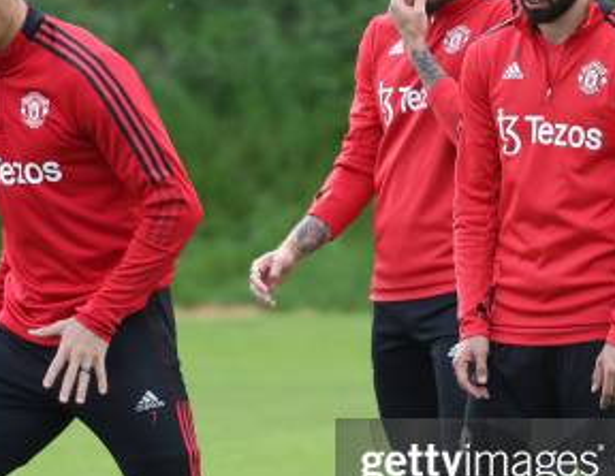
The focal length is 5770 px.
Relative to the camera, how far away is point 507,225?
1590 centimetres

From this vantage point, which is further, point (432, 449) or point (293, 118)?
point (293, 118)

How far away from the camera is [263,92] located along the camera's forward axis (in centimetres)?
7797

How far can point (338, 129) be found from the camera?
76.6m

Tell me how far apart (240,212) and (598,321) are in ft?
197

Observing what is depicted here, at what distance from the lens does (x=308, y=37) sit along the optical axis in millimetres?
78489

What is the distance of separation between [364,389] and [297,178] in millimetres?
29069

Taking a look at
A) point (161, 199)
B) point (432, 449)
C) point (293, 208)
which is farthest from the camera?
point (293, 208)

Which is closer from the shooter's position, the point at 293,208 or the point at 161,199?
the point at 161,199

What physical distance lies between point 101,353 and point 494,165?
1480mm

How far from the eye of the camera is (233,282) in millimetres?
70618

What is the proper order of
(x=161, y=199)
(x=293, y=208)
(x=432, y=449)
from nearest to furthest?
1. (x=161, y=199)
2. (x=432, y=449)
3. (x=293, y=208)

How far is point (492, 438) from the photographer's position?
626 inches

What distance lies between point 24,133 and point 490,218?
1.45 meters

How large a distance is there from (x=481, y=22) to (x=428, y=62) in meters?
0.61

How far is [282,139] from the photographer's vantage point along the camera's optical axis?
77278 mm

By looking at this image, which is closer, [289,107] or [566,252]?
[566,252]

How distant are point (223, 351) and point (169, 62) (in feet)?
74.1

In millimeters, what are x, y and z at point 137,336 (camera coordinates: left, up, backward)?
(452, -261, -15368)

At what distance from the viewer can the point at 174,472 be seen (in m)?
15.2

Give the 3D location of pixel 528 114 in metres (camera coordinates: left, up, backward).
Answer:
(-0.60, 0.34, -15.71)

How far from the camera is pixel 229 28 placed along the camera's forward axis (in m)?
78.8

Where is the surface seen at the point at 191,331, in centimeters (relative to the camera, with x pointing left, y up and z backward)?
(123, -100, -6126)
